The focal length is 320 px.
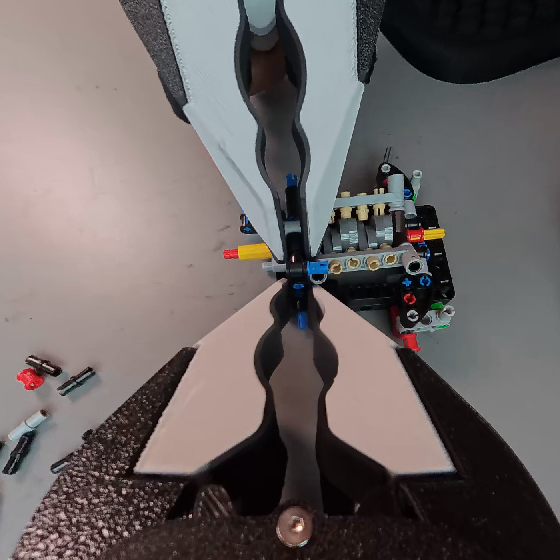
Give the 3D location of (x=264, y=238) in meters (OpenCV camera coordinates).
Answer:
(-0.005, -0.016, 0.136)

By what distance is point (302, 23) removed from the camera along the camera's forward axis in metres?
0.118

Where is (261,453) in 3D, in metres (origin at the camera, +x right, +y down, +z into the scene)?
(-0.004, 0.038, 0.066)

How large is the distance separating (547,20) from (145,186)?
28.3 cm

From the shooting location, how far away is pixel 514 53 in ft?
0.724

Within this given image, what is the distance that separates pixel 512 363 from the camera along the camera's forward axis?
0.147m

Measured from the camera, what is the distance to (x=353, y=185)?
0.656ft

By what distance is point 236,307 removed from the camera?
17.0cm

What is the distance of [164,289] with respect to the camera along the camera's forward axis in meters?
0.178

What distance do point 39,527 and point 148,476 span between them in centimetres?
1.7

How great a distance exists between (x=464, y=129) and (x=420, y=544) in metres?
0.240

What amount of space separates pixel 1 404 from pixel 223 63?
176 millimetres

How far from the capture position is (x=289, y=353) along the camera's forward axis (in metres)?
0.158

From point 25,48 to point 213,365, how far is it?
29.8cm

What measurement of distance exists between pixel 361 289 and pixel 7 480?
0.586 ft

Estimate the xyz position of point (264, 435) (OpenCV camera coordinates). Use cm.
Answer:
(-0.3, 3.4, 6.7)

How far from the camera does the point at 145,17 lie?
0.394 feet

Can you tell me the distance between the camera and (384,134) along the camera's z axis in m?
0.215
